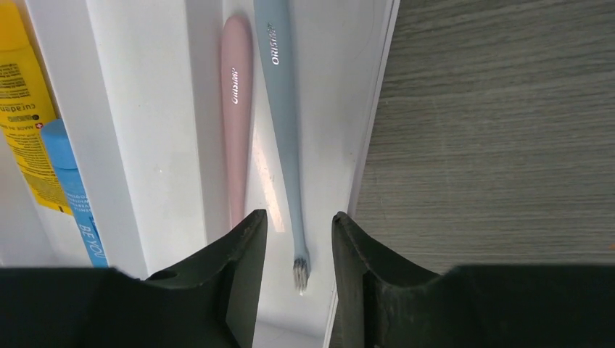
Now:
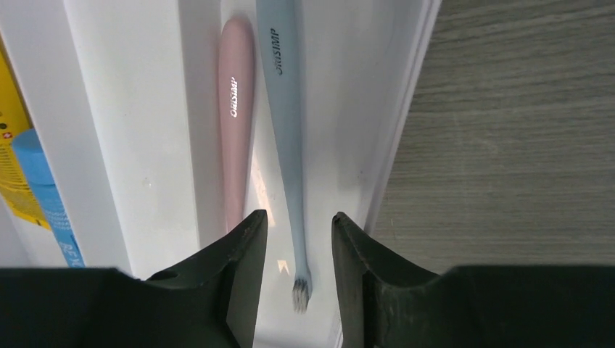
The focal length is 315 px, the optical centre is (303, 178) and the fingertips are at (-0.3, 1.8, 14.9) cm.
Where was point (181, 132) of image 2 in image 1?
[189, 120]
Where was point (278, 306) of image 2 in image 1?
[280, 285]
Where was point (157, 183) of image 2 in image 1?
[167, 170]
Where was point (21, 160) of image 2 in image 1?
[49, 147]
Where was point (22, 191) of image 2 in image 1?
[49, 178]
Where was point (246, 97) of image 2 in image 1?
[246, 87]
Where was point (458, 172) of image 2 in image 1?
[439, 152]
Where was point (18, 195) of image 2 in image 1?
[44, 182]
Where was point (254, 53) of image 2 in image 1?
[252, 46]
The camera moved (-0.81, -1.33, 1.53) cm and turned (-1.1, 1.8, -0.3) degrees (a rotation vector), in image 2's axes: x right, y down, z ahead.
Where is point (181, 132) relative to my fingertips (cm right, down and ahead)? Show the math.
In image 1: (189, 120)
Lens distortion: small
With the camera's turn undone = (189, 120) rotated by (1.1, -1.8, 0.3) degrees = (178, 112)
Disparity in y = 112 - 132 = -20 px
Pixels from centre = 112 - 178 = -66 px
Depth = (focal length * move down - pixels from centre * move ahead) / disparity = (315 * (-1.33) - (-66) * 1.53) / (-20) = (-418.95 - (-100.98)) / (-20) = -317.97 / (-20) = 15.9 cm
Right of the camera = (x - centre x) * depth / focal length = (181 - 303) * 15.9 / 315 = -6.2 cm
Down from the camera = (y - centre y) * depth / focal length = (132 - 178) * 15.9 / 315 = -2.3 cm
From the fingertips = (right, down, depth) - fingertips = (-6.2, -2.3, 15.9) - (-0.3, 1.8, 14.9) = (-5.9, -4.1, 1.0) cm
Would the fingertips close on that exact spot? no
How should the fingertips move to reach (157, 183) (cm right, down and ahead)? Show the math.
In image 1: (167, 170)
Lens distortion: small
With the camera's turn undone = (167, 170) rotated by (1.1, -1.8, 0.3) degrees = (155, 163)
Disparity in y = 163 - 183 = -20 px
Pixels from centre = 163 - 178 = -15 px
Depth = (focal length * move down - pixels from centre * move ahead) / disparity = (315 * (-1.33) - (-15) * 1.53) / (-20) = (-418.95 - (-22.95)) / (-20) = -396 / (-20) = 19.8 cm
Right of the camera = (x - centre x) * depth / focal length = (157 - 303) * 19.8 / 315 = -9.2 cm
Down from the camera = (y - centre y) * depth / focal length = (183 - 178) * 19.8 / 315 = 0.3 cm
From the fingertips = (right, down, depth) - fingertips = (-9.2, 0.3, 19.8) - (-0.3, 1.8, 14.9) = (-8.9, -1.5, 4.9) cm
Would the fingertips close on that exact spot? no
